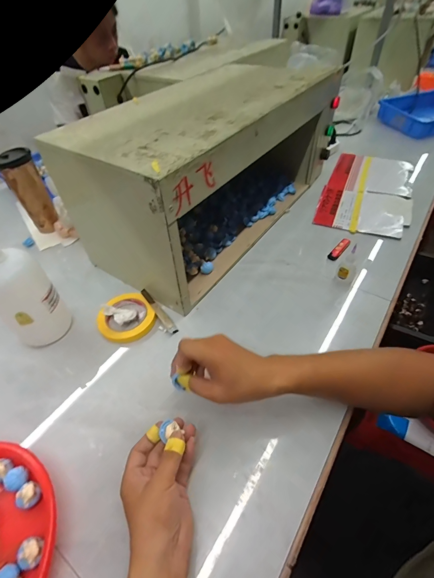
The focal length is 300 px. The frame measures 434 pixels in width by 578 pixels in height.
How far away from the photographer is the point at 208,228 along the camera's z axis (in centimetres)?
70.8

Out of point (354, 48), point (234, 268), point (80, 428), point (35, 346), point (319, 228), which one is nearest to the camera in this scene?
point (80, 428)

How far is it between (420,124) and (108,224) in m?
1.085

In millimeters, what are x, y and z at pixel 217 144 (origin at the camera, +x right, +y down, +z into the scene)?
(0, -215, 445)

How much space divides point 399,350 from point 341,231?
0.393 meters

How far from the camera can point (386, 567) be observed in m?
0.486

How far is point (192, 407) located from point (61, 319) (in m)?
0.301

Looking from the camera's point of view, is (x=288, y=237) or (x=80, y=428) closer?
(x=80, y=428)

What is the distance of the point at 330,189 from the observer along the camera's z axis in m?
0.830

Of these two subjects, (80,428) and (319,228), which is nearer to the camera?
(80,428)

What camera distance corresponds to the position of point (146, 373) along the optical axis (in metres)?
0.500

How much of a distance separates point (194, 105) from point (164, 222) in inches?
10.85

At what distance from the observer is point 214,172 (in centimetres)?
47.0

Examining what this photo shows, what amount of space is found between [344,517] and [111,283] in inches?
24.92

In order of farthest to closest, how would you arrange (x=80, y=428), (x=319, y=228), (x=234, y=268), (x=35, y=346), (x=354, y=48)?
(x=354, y=48), (x=319, y=228), (x=234, y=268), (x=35, y=346), (x=80, y=428)

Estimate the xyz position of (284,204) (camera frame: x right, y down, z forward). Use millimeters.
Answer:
(175, -219, 780)

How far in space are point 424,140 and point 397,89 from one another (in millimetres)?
305

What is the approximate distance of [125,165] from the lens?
16.11 inches

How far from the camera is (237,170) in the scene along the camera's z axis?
51.1 centimetres

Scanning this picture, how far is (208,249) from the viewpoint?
2.190ft

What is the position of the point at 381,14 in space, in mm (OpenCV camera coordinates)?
(530, -882, 963)

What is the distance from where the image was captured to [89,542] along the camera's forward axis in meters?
0.354
